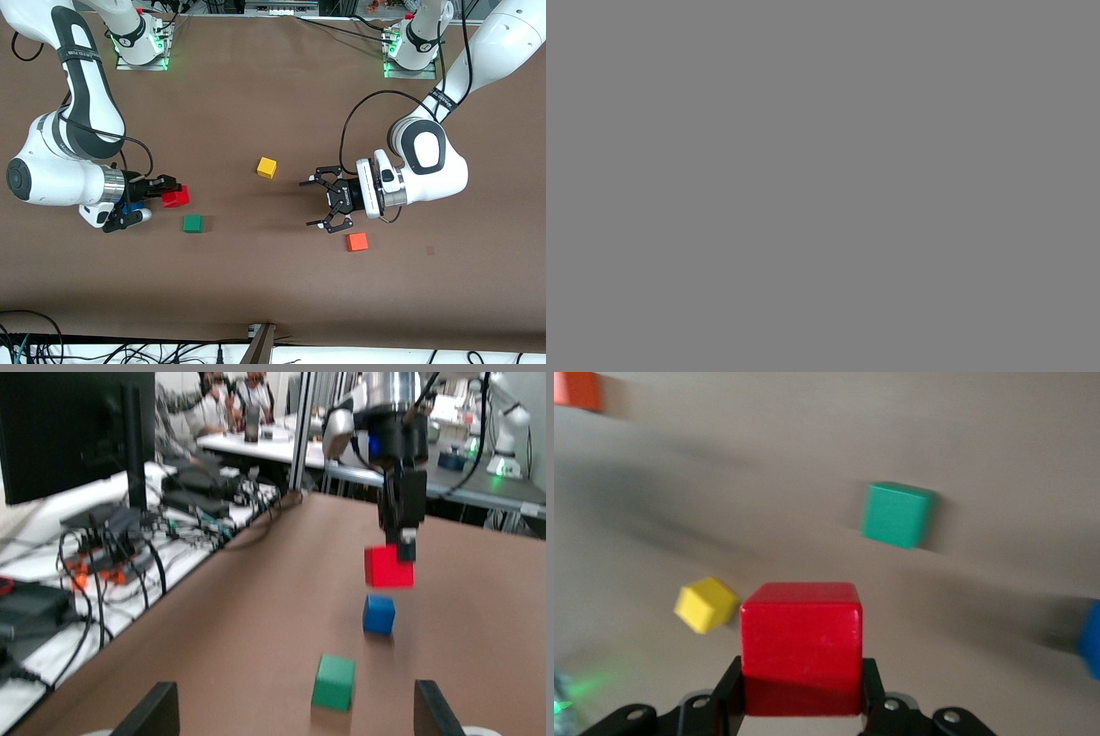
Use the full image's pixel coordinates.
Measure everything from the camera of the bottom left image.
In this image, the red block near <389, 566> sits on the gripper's right.
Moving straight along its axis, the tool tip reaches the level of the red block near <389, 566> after 33.0 cm.
